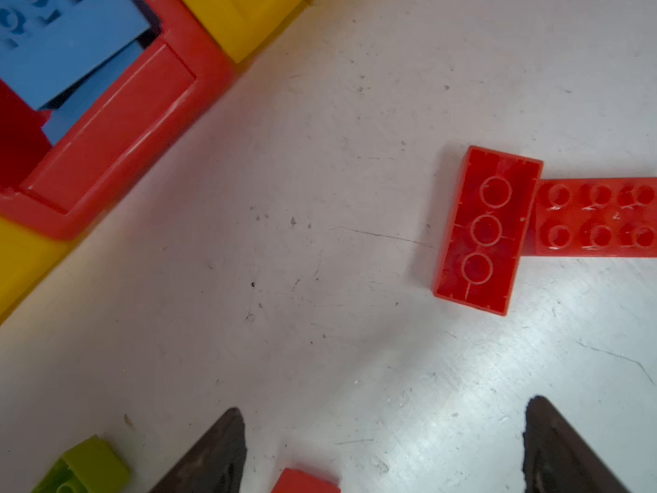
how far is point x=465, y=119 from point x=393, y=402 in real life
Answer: about 141 mm
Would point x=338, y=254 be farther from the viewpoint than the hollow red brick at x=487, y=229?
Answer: yep
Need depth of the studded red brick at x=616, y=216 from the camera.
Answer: about 121 mm
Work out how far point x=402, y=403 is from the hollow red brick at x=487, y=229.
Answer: about 92 mm
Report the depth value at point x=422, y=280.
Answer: about 158 mm
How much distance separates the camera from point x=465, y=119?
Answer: about 154 mm
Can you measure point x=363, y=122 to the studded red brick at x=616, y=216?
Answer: about 123 mm
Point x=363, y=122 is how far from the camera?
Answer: about 167 mm
